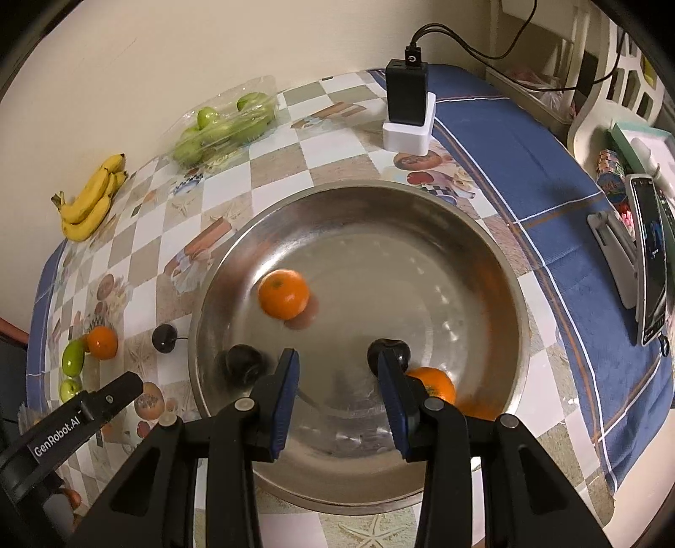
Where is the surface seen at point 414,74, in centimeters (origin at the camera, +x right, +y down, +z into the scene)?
(6.9, -19.1, 16.1)

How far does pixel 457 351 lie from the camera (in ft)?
0.532

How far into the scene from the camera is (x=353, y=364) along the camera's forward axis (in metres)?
0.175

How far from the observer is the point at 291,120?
0.305 m

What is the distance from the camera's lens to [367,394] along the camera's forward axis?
0.165 meters

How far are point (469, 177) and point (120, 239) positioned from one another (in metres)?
0.473

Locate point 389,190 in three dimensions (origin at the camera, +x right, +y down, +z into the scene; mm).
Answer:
(41, -77, 187)

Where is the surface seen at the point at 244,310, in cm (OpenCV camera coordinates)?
(-7.5, 1.7, 20.0)

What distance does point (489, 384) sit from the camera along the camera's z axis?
139 mm

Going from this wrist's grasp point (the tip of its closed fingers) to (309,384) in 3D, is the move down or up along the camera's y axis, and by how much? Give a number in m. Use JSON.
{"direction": "down", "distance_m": 0.031}

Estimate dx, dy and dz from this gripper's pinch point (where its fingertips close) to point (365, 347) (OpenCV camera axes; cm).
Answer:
(1.9, 0.4, 4.9)

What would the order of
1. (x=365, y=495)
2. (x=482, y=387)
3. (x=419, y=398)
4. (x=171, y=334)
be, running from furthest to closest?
1. (x=171, y=334)
2. (x=482, y=387)
3. (x=365, y=495)
4. (x=419, y=398)

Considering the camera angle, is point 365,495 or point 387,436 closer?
point 365,495

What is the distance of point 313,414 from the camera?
166 millimetres

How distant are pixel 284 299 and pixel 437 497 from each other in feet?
0.494

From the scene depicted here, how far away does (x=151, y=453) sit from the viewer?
50 mm

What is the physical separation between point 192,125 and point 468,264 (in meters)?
0.444

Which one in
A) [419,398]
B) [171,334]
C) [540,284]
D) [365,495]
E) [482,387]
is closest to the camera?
[419,398]

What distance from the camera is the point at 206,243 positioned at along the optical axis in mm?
243

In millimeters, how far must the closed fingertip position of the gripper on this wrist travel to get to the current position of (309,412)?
65

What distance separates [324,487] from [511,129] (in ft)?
1.413

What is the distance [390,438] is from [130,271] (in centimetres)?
34.7

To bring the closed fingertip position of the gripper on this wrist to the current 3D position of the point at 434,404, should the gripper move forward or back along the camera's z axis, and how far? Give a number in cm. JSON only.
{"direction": "back", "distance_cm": 5.6}

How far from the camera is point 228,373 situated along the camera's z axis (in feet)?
0.568

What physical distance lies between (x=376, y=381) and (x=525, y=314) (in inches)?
4.30

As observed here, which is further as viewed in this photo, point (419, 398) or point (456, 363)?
point (456, 363)

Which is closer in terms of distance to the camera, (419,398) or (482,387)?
(419,398)
